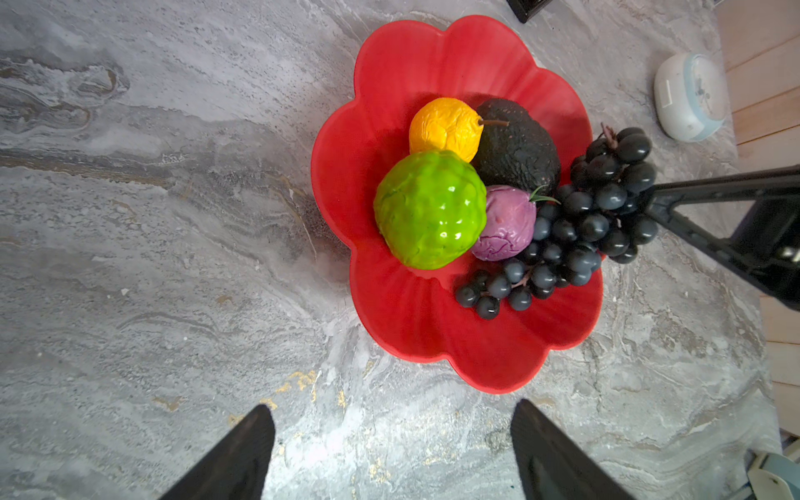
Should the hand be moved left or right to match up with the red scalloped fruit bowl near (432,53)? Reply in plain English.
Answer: The red scalloped fruit bowl is positioned to the gripper's right.
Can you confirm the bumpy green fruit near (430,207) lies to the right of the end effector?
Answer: Yep.
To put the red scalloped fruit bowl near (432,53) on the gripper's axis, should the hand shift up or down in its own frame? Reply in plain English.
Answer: In gripper coordinates, pointing straight at the red scalloped fruit bowl near (432,53) requires the gripper to move up.
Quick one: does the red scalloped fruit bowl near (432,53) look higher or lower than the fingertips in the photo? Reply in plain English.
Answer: The red scalloped fruit bowl near (432,53) is higher in the photo.
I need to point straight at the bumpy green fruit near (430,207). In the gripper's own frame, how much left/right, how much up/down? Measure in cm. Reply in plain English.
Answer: The in-plane displacement from the gripper axis to the bumpy green fruit near (430,207) amounts to 2.4 centimetres to the right and 3.8 centimetres up.
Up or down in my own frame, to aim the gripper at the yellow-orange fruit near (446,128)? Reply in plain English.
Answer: In the end effector's frame, the vertical direction toward the yellow-orange fruit near (446,128) is up.
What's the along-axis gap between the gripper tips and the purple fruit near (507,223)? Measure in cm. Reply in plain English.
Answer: The approach-axis offset between the TCP and the purple fruit near (507,223) is 12.9 centimetres.
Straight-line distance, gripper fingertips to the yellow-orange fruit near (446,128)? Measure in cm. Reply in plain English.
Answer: From the fingertips, the distance to the yellow-orange fruit near (446,128) comes to 17.7 centimetres.
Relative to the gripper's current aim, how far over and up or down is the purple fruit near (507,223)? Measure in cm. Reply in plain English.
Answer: Pointing the fingers straight at the purple fruit near (507,223) calls for a shift of 8.5 centimetres to the right and 1.7 centimetres up.
